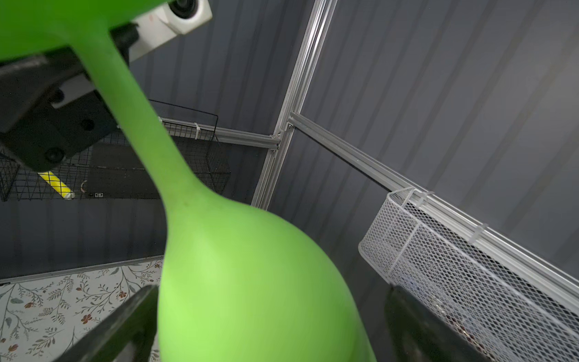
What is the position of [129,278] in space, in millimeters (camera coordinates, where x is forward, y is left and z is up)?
(587, 417, -236)

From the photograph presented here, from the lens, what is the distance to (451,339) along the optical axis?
7.3cm

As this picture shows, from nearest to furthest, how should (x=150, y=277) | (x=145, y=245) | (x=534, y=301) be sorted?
(x=534, y=301) < (x=150, y=277) < (x=145, y=245)

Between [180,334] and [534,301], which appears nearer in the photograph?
[180,334]

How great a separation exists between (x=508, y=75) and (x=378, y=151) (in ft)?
0.74

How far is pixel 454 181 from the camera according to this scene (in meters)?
0.42

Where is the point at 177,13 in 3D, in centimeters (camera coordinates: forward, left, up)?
(14.5, 7.6, 10.6)

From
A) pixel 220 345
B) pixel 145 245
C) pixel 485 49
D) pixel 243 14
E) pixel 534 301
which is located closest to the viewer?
pixel 220 345

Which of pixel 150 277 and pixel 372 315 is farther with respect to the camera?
pixel 150 277

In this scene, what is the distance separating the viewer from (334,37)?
61.8 centimetres

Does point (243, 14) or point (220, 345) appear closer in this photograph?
point (220, 345)

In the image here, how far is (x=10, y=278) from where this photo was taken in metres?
0.48

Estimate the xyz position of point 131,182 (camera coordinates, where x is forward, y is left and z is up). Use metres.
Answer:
(0.449, 0.323, -0.003)

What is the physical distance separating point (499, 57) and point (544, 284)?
30.4 centimetres

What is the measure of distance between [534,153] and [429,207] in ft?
0.49

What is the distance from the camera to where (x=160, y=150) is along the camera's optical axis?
0.06m

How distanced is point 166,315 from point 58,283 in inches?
27.36

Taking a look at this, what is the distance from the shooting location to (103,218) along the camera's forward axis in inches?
22.81

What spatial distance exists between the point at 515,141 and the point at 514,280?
0.18 meters

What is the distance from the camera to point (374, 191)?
0.53 m

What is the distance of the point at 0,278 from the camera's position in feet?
1.68

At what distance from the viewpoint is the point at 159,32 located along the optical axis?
0.14 metres

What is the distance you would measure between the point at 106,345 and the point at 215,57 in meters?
0.59
